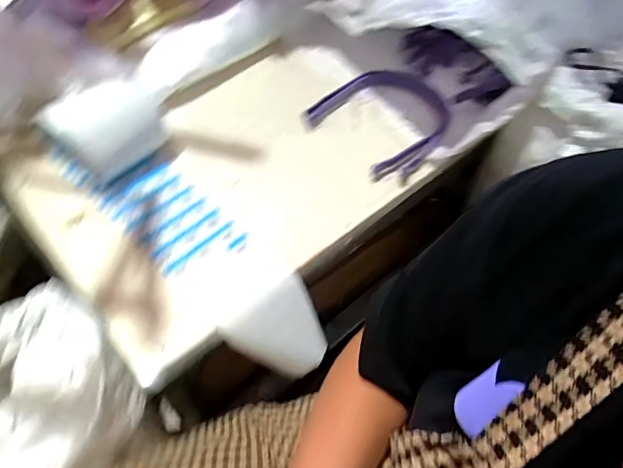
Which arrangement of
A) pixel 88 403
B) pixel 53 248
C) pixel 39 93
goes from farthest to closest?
pixel 39 93
pixel 53 248
pixel 88 403

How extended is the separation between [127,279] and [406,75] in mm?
591

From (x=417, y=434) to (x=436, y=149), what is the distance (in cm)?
51.0

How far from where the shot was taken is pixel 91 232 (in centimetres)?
57.8

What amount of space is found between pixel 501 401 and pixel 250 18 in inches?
30.41

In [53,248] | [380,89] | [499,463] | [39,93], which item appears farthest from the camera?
[380,89]

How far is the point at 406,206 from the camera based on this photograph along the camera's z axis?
70.8cm

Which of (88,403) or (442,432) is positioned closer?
(442,432)

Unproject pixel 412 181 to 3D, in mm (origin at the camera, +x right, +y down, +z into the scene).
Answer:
(149, -78, 698)

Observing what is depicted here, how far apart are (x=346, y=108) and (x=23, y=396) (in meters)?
0.581

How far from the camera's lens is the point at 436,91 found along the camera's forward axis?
853mm

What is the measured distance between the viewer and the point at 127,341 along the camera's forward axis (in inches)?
20.28

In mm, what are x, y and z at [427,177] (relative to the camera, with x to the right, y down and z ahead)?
(172, -83, 702)

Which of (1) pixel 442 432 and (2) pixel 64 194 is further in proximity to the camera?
(2) pixel 64 194

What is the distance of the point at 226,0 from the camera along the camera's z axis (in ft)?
3.112

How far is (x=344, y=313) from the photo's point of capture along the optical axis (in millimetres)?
1105

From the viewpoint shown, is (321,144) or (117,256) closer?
(117,256)

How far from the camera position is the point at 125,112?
2.024 ft

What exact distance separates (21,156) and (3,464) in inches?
15.13

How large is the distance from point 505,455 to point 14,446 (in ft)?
1.607

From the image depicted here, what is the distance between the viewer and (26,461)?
1.602ft

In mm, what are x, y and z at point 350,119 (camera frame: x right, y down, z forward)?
(65, -188, 780)

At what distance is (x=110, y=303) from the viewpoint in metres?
0.529
